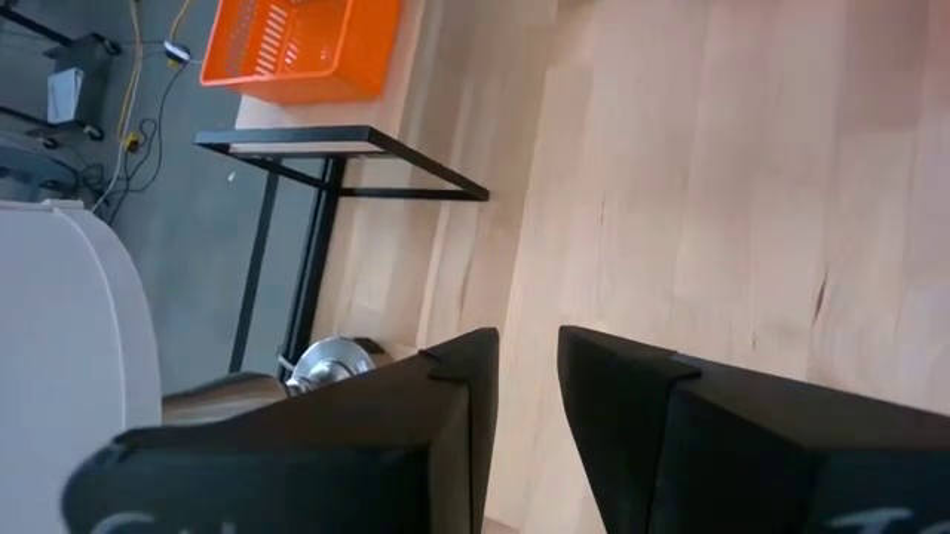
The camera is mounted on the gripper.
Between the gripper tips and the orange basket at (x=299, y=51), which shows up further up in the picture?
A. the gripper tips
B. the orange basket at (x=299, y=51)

B

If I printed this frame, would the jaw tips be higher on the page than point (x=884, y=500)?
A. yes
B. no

A

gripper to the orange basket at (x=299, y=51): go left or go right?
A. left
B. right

A

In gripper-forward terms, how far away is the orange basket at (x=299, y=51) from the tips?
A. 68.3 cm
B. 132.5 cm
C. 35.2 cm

C

